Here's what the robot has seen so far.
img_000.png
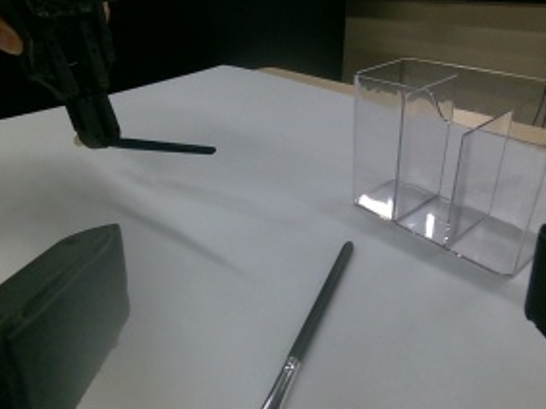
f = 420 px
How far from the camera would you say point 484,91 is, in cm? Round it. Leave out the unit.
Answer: 27
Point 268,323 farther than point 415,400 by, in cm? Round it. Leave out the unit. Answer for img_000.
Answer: 5
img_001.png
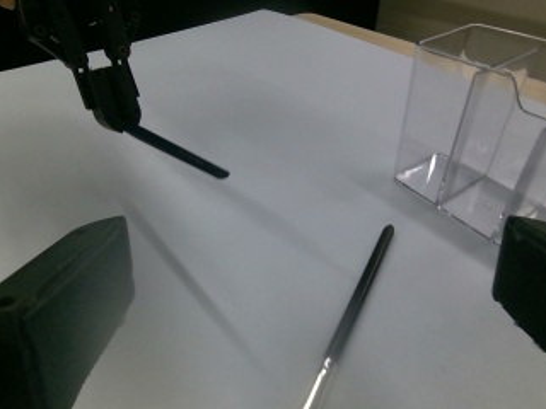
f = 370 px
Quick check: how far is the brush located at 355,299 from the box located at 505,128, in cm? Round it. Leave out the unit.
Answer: 12
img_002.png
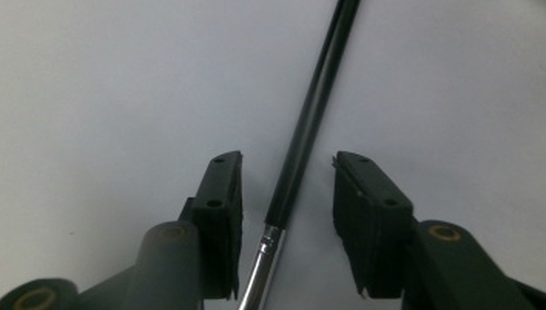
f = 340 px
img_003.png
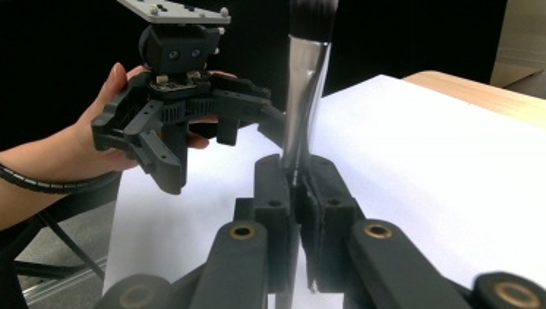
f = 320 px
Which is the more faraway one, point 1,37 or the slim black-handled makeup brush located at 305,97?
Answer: point 1,37
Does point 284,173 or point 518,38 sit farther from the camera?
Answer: point 518,38
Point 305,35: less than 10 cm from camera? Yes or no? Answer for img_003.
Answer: yes
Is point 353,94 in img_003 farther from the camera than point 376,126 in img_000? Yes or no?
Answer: yes
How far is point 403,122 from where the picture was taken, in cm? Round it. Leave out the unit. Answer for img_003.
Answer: 44
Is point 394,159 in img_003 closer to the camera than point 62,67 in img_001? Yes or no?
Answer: yes
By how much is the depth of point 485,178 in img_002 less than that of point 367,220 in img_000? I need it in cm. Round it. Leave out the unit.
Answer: 20
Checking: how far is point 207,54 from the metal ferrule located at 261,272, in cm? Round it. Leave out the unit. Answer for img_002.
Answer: 8
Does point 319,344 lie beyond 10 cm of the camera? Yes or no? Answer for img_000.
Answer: yes
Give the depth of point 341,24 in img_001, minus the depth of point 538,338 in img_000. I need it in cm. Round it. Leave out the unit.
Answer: 45
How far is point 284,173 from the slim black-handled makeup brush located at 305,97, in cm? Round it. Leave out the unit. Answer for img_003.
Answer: 3
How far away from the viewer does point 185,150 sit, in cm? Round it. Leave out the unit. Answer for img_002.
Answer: 12
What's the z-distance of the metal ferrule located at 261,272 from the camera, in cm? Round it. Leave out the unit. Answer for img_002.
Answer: 11
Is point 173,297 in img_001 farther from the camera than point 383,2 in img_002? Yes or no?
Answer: yes
